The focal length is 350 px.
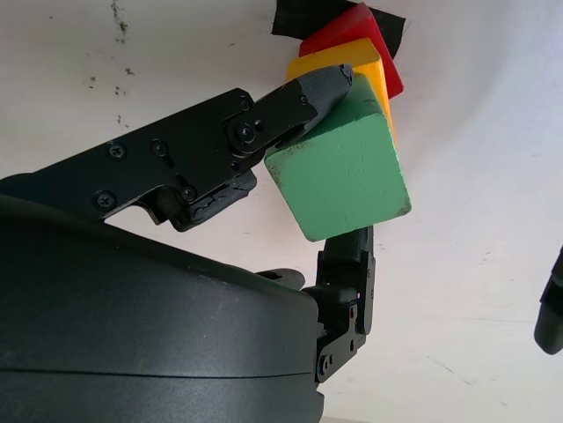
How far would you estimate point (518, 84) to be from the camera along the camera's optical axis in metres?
0.243

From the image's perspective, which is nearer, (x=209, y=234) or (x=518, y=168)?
(x=518, y=168)

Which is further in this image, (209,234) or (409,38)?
(209,234)

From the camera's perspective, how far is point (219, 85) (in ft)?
0.843

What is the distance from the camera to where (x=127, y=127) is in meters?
0.281

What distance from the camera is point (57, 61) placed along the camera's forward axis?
25.2cm

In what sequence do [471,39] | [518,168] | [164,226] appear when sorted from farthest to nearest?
[164,226], [518,168], [471,39]

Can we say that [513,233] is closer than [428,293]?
Yes

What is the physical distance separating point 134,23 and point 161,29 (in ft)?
0.061

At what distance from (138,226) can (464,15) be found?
32.7 cm

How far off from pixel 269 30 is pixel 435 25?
0.358ft

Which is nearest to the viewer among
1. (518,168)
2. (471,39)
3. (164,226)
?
(471,39)

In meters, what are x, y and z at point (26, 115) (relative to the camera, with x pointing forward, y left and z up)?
(0.280, 0.215, 0.079)

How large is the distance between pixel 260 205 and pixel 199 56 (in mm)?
136

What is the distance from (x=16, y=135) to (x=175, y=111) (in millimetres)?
145

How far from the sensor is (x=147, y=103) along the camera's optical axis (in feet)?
0.881

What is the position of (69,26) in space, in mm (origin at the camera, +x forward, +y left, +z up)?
(238, 153, 129)

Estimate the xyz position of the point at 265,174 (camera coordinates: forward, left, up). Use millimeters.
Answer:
(302, 21, 33)

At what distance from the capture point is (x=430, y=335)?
43.0 centimetres

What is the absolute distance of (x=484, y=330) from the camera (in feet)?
1.366

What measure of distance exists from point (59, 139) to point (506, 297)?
47.0 cm

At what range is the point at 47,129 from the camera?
0.939 feet

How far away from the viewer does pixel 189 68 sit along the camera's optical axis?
25.1cm
